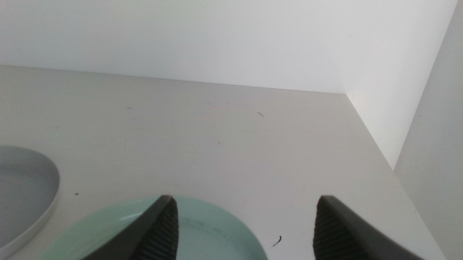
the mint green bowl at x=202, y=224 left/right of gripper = left
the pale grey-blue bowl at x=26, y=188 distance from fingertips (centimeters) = 32.5
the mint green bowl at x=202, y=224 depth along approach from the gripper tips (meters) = 0.168
